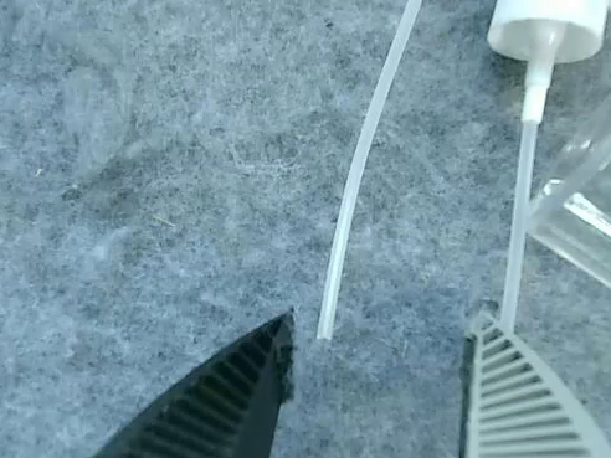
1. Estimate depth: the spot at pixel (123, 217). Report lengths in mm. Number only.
166
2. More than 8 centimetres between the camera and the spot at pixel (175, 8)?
yep
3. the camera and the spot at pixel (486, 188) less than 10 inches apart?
yep
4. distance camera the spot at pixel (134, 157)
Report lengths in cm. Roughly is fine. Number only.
17
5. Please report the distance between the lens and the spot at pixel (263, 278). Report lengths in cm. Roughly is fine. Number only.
16
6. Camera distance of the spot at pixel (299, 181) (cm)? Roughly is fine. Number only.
16
